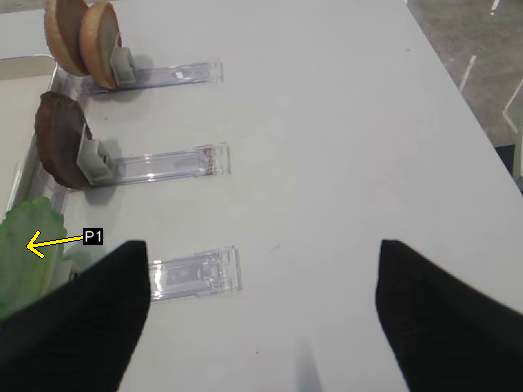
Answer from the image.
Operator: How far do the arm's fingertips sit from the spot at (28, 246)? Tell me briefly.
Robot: Measured at the fingertips, my distance to the spot at (28, 246) is 19.5 centimeters.
